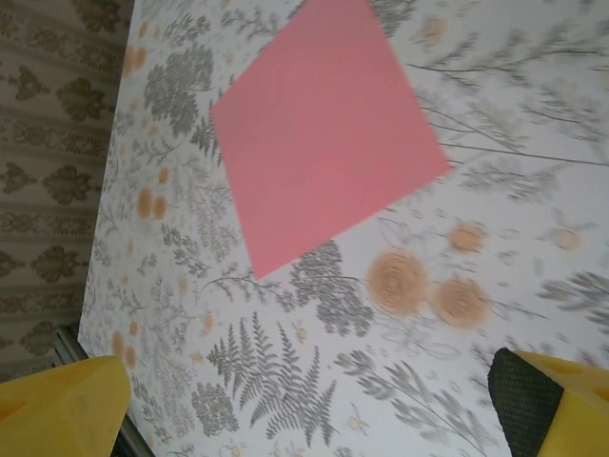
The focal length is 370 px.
Q1. At what distance from the camera does the surface at x=592, y=186 appear?
A. 17.8 cm
B. 37.6 cm
C. 25.9 cm
A1. A

Q2. Calculate the distance from the surface at x=391, y=163 to the sheet at pixel x=324, y=133.
A. 6.5 cm
B. 12.8 cm
A2. A

Q3. Which is nearest the camera out of the sheet at pixel x=324, y=133 and the surface at x=36, y=422?
A. the surface at x=36, y=422
B. the sheet at pixel x=324, y=133
A3. A

Q4. Straight-line distance, the surface at x=592, y=186 to the surface at x=407, y=174?
A. 6.6 cm
B. 4.4 cm
C. 14.5 cm
D. 9.8 cm
A4. D

Q5. Estimate the camera's range to the surface at x=243, y=115.
A. 35.3 cm
B. 72.7 cm
A5. A

Q6. Estimate the camera's range to the surface at x=32, y=346.
A. 65.3 cm
B. 39.7 cm
C. 107.2 cm
A6. A

Q7. Give me the direct distance from the surface at x=384, y=307 to the surface at x=36, y=422.
A. 33.5 cm
B. 53.3 cm
C. 21.0 cm
D. 84.8 cm
A7. C

